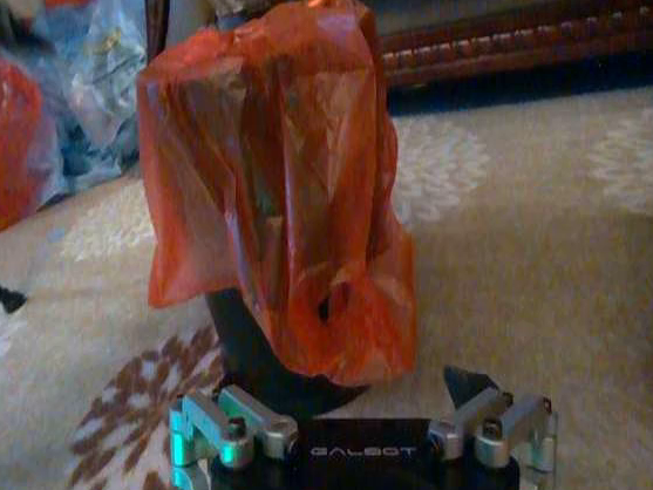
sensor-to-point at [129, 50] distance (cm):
111.7
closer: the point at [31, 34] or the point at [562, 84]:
point at [562, 84]
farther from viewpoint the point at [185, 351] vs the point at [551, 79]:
point at [551, 79]
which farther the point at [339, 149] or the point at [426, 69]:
point at [426, 69]
